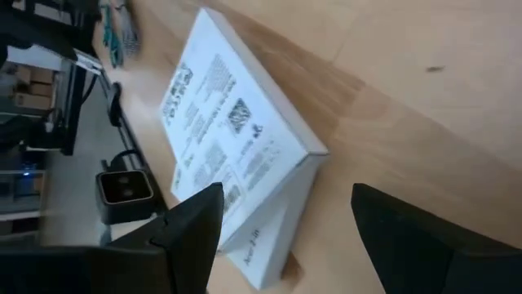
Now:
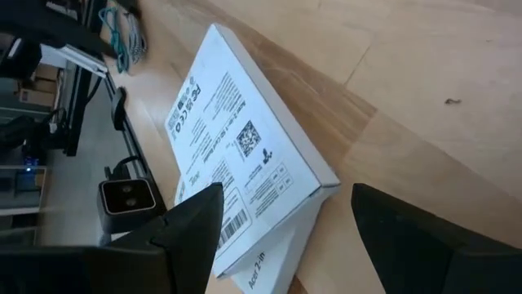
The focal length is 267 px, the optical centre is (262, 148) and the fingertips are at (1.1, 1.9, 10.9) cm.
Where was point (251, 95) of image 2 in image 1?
[241, 74]
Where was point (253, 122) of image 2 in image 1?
[243, 100]
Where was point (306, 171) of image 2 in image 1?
[294, 141]
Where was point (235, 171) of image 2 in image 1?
[228, 149]
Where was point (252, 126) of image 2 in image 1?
[243, 103]
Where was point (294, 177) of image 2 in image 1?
[283, 148]
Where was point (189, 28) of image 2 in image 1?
[181, 18]
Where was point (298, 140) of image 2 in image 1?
[286, 111]
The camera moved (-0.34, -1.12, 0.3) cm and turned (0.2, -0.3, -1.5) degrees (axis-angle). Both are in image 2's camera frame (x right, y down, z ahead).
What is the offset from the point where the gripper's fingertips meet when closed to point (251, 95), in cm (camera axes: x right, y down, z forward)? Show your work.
In image 1: (241, 74)
Lens distortion: small
With the camera's turn undone = (241, 74) rotated by (-0.2, 0.3, 1.5) degrees = (244, 75)
Shift in y = 75 - 95 = -20 px
Pixels from centre = 75 - 148 = -73 px
Depth = (focal length * move down - pixels from centre * move ahead) / shift = (267 * (-1.12) - (-73) * 0.3) / (-20) = (-299.04 - (-21.9)) / (-20) = -277.14 / (-20) = 13.9 cm
Right of the camera = (x - centre x) * depth / focal length = (251 - 262) * 13.9 / 267 = -0.6 cm
Down from the camera = (y - centre y) * depth / focal length = (95 - 148) * 13.9 / 267 = -2.8 cm
From the fingertips = (right, down, depth) - fingertips = (-0.6, -2.8, 13.9) - (1.1, 1.9, 10.9) = (-1.7, -4.7, 3.0) cm
Between the fingers? no
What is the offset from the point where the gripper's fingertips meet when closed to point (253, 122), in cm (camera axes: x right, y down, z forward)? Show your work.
In image 1: (243, 100)
Lens distortion: small
With the camera's turn undone = (243, 100) rotated by (-0.2, 0.3, 1.5) degrees = (246, 101)
Shift in y = 101 - 122 = -21 px
Pixels from centre = 101 - 148 = -47 px
Depth = (focal length * move down - pixels from centre * move ahead) / shift = (267 * (-1.12) - (-47) * 0.3) / (-21) = (-299.04 - (-14.1)) / (-21) = -284.94 / (-21) = 13.6 cm
Right of the camera = (x - centre x) * depth / focal length = (253 - 262) * 13.6 / 267 = -0.5 cm
Down from the camera = (y - centre y) * depth / focal length = (122 - 148) * 13.6 / 267 = -1.3 cm
From the fingertips = (right, down, depth) - fingertips = (-0.5, -1.3, 13.6) - (1.1, 1.9, 10.9) = (-1.6, -3.2, 2.7) cm
Between the fingers? no
